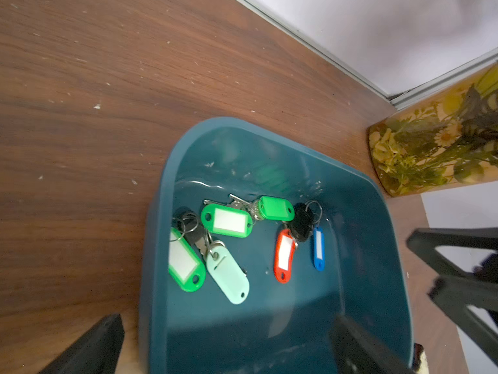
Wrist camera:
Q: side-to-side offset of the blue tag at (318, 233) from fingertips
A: 0.109 meters right.
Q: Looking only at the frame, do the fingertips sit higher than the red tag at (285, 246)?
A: No.
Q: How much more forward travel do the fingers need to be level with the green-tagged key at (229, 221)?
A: Approx. 0.091 meters.
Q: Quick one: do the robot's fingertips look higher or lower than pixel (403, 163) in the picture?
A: Lower.
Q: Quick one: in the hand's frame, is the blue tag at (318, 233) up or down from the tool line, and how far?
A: 0.062 meters down.
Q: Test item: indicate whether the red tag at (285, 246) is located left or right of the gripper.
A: Right.
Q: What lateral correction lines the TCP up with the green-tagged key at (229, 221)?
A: 0.006 meters right.
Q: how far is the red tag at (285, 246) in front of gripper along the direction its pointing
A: Approx. 0.112 meters.
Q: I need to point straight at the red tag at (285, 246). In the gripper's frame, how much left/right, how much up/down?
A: 0.063 meters right and 0.054 meters down.
